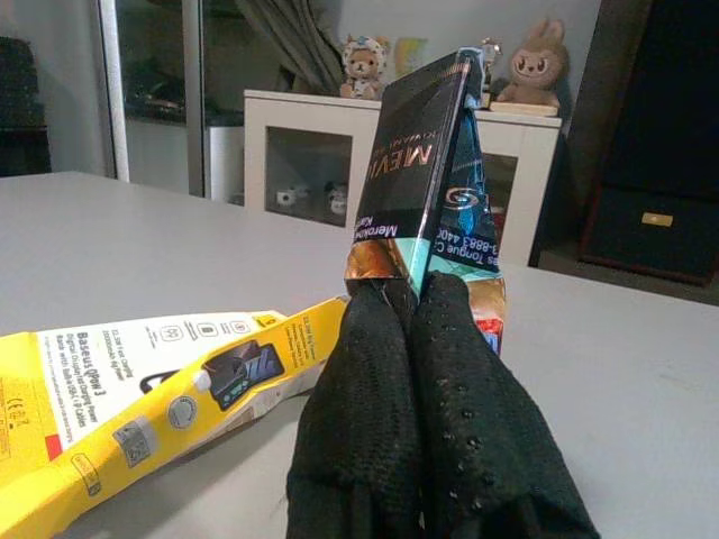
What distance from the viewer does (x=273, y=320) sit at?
34.0 centimetres

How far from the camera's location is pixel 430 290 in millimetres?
97

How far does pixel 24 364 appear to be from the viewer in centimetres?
23.6

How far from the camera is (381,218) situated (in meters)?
0.111

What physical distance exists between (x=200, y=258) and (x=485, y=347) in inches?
18.99

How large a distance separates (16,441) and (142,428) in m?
0.056

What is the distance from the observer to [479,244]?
0.116 meters

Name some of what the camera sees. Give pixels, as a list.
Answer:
- yellow cardboard box (145, 393)

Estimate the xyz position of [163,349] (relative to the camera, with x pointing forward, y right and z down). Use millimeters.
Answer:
(275, -122, 49)

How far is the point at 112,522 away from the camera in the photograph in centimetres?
20.0

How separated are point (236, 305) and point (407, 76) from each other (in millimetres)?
323

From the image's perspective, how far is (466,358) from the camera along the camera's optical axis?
0.068 meters

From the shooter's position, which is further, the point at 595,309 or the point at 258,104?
the point at 258,104

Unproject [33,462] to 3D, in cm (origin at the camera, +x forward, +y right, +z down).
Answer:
(18.8, -13.7, 8.1)

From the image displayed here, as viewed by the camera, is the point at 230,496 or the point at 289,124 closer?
the point at 230,496

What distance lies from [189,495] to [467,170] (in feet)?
0.660

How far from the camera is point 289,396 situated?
0.280 meters

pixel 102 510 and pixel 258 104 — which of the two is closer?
pixel 102 510
